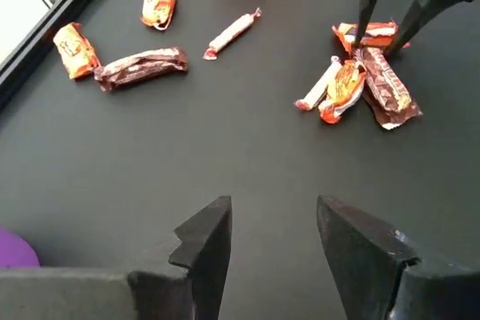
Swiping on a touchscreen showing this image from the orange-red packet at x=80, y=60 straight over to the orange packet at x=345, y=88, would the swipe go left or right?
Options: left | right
right

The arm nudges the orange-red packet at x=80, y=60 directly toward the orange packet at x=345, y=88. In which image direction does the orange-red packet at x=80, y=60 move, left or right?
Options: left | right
right

